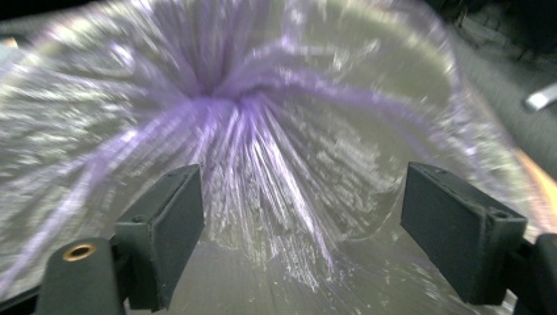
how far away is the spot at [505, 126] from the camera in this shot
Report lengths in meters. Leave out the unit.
1.26
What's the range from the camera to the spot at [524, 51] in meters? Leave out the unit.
1.48
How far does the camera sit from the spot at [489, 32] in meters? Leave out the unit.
1.56
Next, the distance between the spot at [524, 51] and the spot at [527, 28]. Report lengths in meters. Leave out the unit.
0.14
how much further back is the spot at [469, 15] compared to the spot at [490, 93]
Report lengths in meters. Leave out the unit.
0.27
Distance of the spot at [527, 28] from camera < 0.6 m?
No.
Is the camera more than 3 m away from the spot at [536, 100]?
No.
